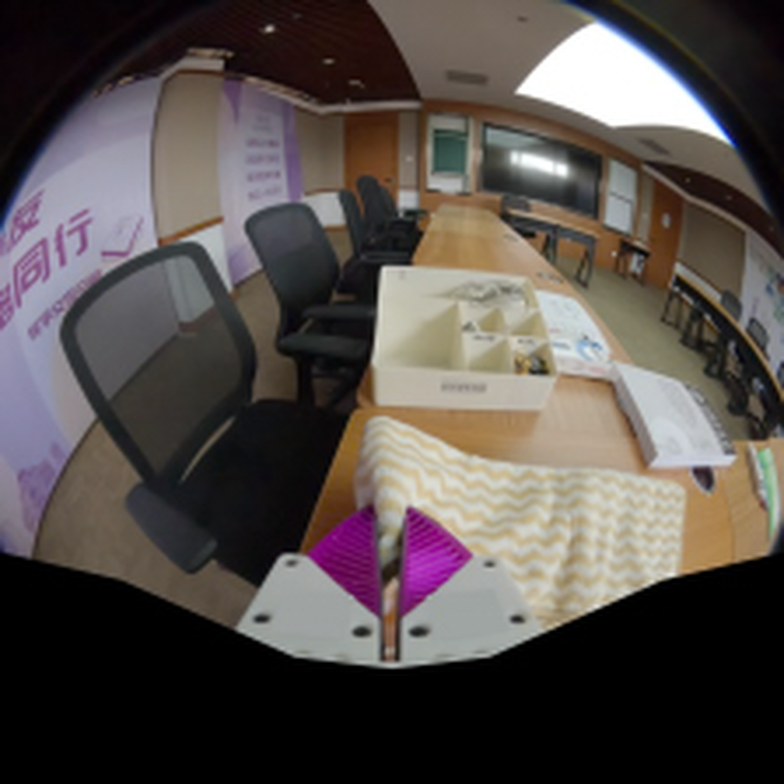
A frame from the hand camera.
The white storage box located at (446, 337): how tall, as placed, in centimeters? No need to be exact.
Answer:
11
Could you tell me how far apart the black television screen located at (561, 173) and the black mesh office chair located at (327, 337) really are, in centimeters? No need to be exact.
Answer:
554
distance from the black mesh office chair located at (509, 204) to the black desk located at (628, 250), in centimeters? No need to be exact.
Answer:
277
